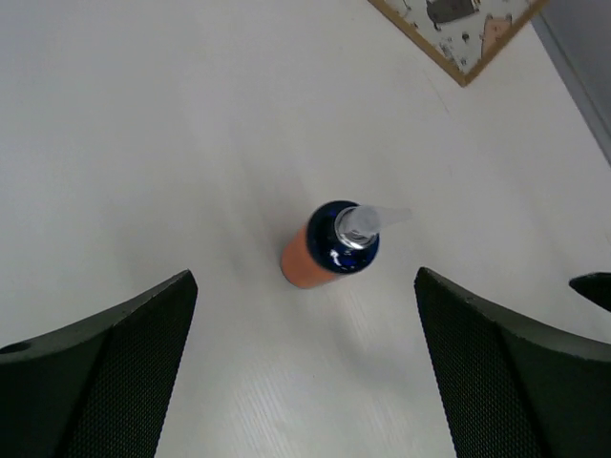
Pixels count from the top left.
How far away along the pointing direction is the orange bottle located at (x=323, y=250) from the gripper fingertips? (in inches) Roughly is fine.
about 3 inches
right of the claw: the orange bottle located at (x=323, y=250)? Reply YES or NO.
YES
